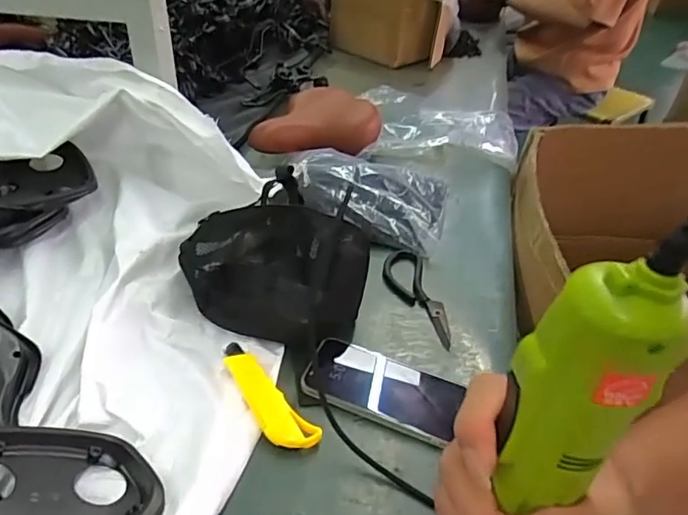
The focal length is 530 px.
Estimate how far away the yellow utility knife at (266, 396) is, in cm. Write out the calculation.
Opposite edges: (224, 350), (314, 447)
Actual span parallel to the image plane ≈ 13.4 cm
Span in pixels = √((314 - 224)² + (447 - 350)²) = 132 px
Depth = focal length × actual span / span in pixels = 530 × 13.4 / 132 = 53.8 cm
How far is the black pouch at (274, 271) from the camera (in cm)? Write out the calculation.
Opposite edges: (177, 259), (370, 259)
Actual span parallel to the image plane ≈ 22.1 cm
Span in pixels = 370 - 177 = 193 px
Depth = focal length × actual span / span in pixels = 530 × 22.1 / 193 = 60.7 cm
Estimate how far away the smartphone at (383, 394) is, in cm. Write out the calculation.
Opposite edges: (306, 369), (453, 427)
Actual span parallel to the image plane ≈ 16.4 cm
Span in pixels = √((453 - 306)² + (427 - 369)²) = 158 px
Depth = focal length × actual span / span in pixels = 530 × 16.4 / 158 = 55.0 cm
